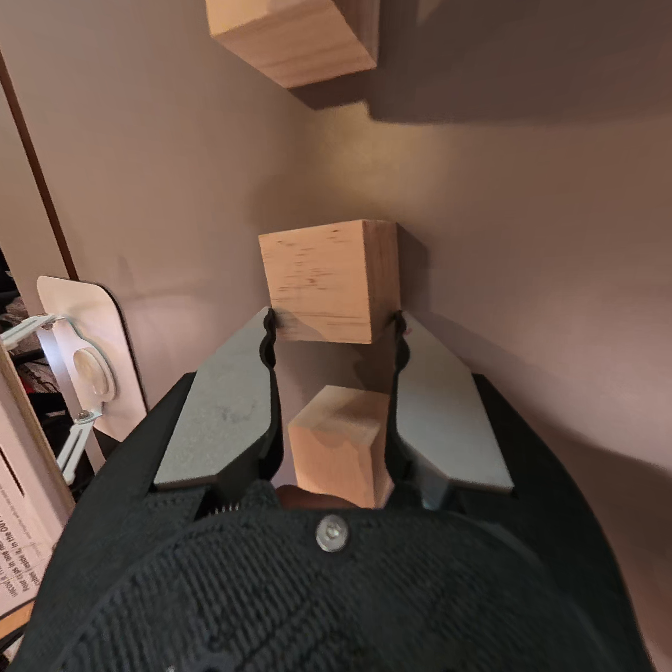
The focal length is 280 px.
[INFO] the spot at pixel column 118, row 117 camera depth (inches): 8.1
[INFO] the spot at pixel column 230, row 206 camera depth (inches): 7.4
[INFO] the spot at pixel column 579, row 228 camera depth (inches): 4.6
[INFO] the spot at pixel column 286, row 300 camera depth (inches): 5.1
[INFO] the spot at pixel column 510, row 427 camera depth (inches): 2.9
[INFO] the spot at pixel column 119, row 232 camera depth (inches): 9.8
